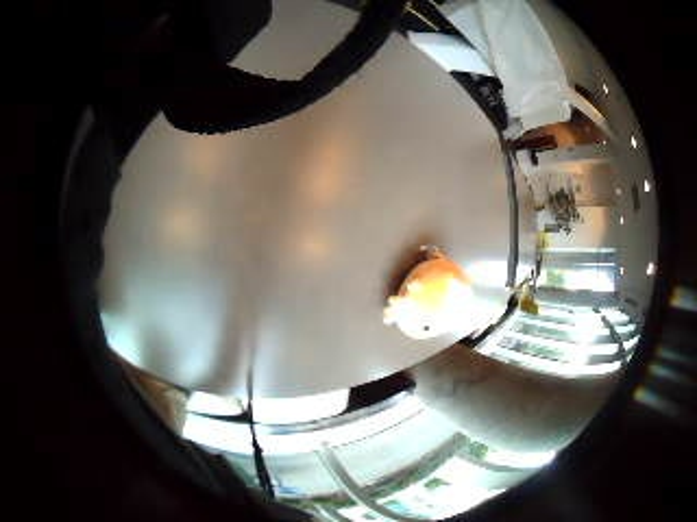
Would you say pixel (x=425, y=246) sits under 3 inches away from the camera?
nope
